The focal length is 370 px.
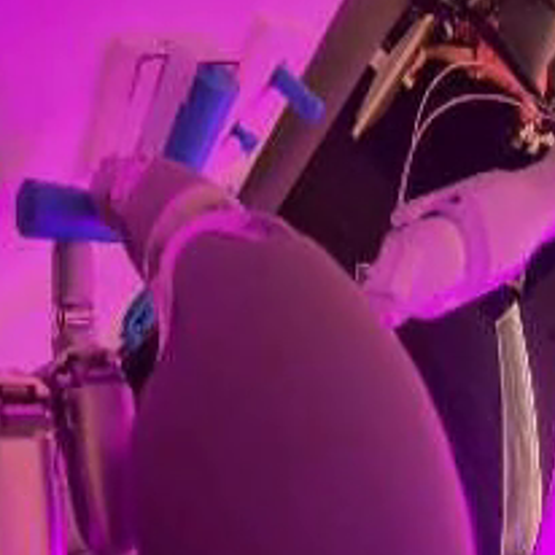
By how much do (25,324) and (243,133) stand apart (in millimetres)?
190

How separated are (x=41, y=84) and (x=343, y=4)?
0.332 metres

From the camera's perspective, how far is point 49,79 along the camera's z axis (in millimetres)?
106

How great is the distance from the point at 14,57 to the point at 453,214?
424mm

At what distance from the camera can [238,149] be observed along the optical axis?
0.323 metres

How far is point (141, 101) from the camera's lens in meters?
0.144

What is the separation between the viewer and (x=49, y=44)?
0.098m

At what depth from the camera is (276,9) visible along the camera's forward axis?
0.228 meters

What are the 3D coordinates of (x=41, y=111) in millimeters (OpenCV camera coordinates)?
(-83, -53, 110)

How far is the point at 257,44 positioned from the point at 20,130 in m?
0.165

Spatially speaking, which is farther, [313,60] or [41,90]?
[313,60]

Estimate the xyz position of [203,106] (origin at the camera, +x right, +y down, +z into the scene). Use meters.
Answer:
(-0.032, -0.067, 0.168)

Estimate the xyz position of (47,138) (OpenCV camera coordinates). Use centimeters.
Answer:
(-8.7, -4.8, 12.0)

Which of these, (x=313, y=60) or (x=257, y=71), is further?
(x=313, y=60)

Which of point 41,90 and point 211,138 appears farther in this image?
point 211,138

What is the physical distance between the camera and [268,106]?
321 millimetres

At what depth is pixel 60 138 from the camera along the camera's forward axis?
12.7cm

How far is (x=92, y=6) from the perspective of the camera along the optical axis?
0.105 m

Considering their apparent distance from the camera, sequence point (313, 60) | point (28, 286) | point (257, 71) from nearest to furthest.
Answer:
point (28, 286) → point (257, 71) → point (313, 60)

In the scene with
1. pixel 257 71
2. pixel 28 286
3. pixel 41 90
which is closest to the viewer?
pixel 41 90

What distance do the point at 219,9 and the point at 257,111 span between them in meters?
0.130

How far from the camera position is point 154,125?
0.163 metres

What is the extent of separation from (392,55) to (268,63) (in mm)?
1601
